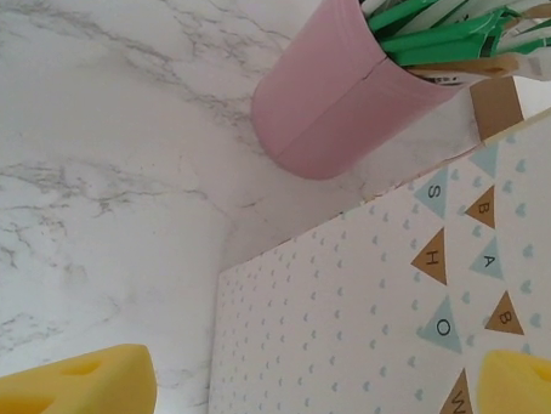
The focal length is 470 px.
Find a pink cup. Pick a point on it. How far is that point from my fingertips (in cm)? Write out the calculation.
Where the fingertips would meet: pixel (317, 374), depth ≈ 9.5 cm
Pink cup: pixel (334, 98), depth ≈ 30.1 cm
Ahead = object depth - fingertip depth = 30.1 - 9.5 = 20.6 cm
Right of the fingertips ≈ 1.3 cm
Down from the fingertips ≈ -11.1 cm
Straight-line distance = √(ahead² + right² + down²) = √(20.6² + 1.3² + (-11.1)²) = 23.4 cm
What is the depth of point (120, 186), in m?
0.33
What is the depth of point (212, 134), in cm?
36.8
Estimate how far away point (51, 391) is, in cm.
7.2
